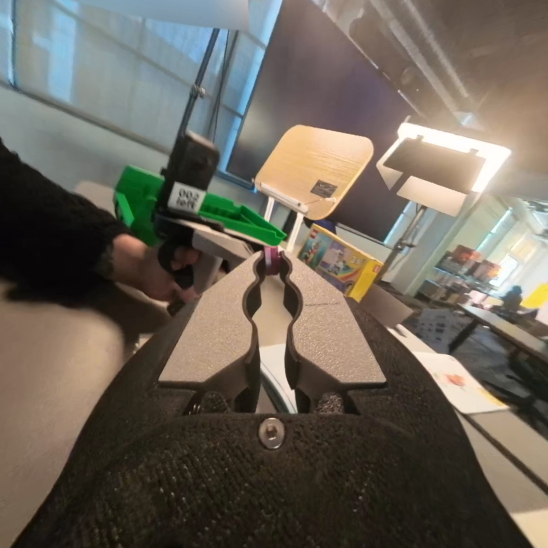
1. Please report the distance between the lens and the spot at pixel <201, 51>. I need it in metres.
2.23 meters.
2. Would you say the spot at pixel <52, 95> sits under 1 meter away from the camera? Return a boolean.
False
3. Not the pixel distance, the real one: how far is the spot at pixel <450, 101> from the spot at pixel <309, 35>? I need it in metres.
2.62 meters.
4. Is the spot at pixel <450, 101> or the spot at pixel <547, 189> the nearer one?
The spot at pixel <450, 101>.
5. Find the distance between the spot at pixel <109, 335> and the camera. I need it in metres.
0.22 meters.
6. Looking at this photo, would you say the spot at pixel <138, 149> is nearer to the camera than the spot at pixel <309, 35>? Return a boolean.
False
